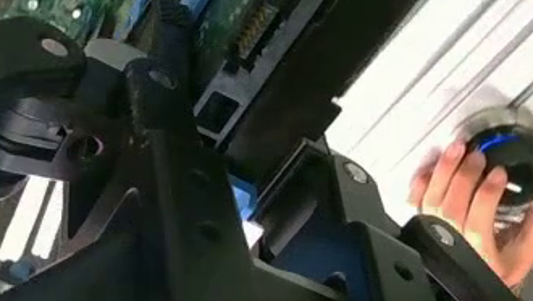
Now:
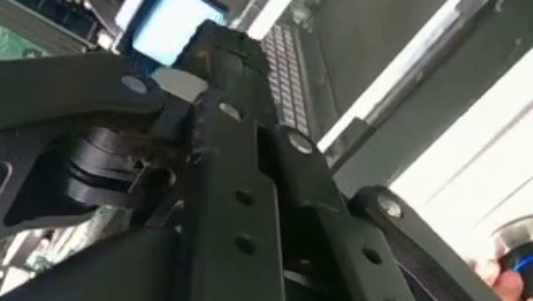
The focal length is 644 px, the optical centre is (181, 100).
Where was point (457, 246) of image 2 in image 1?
[429, 139]
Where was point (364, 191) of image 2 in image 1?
on the gripper
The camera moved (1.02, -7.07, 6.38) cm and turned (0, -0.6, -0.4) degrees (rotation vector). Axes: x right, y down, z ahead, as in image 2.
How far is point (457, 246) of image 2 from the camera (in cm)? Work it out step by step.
Same point in image 1: (429, 139)
Lens distortion: small
Without the rotation = (429, 139) rotated by (0, 0.6, 0.4) degrees = (436, 141)
Parallax in y = 141 - 246 = -105 px
Pixels from centre = 141 - 100 = 41 px
Depth = (focal length * move down - pixels from centre * move ahead) / parallax = (644 * (-7.07) - 41 * 6.38) / (-105) = (-4553.08 - 261.58) / (-105) = -4814.66 / (-105) = 45.9 cm
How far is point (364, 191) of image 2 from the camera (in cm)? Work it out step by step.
Same point in image 1: it moves with the camera, so can't triangulate
Depth ≈ 12.0 cm
